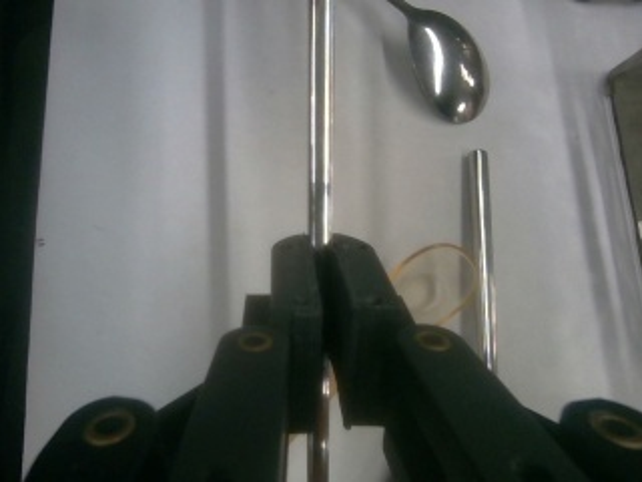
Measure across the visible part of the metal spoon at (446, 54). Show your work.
True span ≈ 3.0 cm
Edge pixels: (414, 65), (477, 44)
Span in the image = √((477 - 414)² + (65 - 44)²) = 66 px
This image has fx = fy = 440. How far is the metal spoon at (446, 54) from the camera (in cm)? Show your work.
Distance from the camera = focal length × true span / span in the image = 440 × 3.0 / 66 = 20.0 cm
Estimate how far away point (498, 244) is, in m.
0.182
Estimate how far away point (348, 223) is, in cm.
17.5
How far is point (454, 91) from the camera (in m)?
0.189
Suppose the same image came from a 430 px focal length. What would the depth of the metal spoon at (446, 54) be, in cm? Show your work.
Distance from the camera = focal length × true span / span in the image = 430 × 3.0 / 66 = 19.5 cm
